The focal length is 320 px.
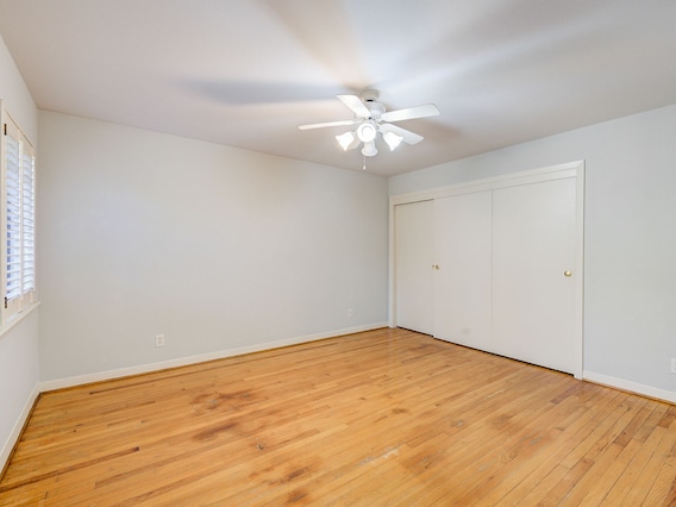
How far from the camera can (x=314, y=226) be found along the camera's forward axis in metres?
4.43

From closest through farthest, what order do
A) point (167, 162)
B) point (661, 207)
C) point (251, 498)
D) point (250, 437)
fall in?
1. point (251, 498)
2. point (250, 437)
3. point (661, 207)
4. point (167, 162)

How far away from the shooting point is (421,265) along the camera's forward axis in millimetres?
4779

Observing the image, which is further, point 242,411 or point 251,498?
point 242,411

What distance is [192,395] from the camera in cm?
281

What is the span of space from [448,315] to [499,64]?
3137mm

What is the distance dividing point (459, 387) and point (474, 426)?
2.22 feet

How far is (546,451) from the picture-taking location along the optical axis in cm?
196

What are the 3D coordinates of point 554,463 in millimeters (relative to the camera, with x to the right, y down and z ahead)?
(1274, 1236, 1856)

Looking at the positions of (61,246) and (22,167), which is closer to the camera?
(22,167)

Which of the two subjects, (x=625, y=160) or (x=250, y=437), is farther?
(x=625, y=160)

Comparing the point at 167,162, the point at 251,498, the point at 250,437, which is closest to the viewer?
the point at 251,498

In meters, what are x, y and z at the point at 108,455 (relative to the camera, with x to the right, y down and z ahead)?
(-1.38, 1.22, 2.00)

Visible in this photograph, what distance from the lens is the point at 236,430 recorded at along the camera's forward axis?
88.9 inches

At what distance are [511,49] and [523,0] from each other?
15.4 inches

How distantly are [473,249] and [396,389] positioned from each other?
2.10 m

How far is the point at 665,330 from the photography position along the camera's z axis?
8.48 feet

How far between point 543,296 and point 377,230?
8.11ft

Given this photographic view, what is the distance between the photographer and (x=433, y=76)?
2.18m

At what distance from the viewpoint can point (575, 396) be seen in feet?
8.86

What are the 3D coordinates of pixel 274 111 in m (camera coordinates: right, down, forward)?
(-0.54, -1.21, 2.78)

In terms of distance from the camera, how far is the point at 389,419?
7.75 ft

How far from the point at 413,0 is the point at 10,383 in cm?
316
